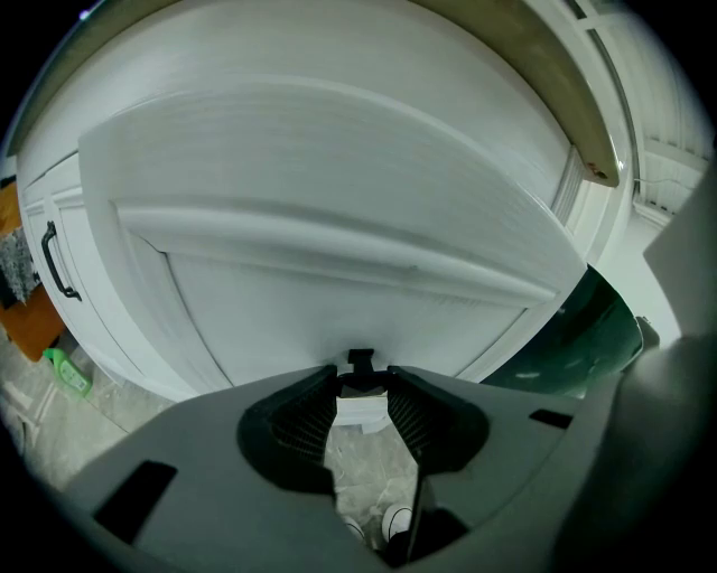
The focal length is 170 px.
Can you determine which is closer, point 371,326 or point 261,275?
point 261,275

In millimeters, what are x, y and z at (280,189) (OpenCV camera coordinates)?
(-27, -32, 49)

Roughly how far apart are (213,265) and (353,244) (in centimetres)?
6.6

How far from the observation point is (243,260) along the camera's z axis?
0.06 metres

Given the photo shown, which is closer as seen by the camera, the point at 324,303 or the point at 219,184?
the point at 219,184

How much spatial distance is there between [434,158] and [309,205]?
4.6 cm

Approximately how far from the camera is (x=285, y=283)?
74 millimetres

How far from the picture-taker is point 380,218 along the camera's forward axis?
0.194ft

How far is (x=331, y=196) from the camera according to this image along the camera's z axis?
0.172 feet

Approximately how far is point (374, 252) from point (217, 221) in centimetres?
6.3

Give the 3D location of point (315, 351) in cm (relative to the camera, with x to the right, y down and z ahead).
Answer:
(-3.0, 4.4, 10.4)

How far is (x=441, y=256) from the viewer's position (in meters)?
0.07

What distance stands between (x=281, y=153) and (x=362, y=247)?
4.3cm

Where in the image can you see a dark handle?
(54, 263)

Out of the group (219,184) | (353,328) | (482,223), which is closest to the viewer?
(219,184)

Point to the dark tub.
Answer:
(604, 330)

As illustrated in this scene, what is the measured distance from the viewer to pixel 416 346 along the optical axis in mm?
111

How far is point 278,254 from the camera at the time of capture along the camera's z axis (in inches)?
2.48

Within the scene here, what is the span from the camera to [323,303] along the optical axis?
8.4 centimetres
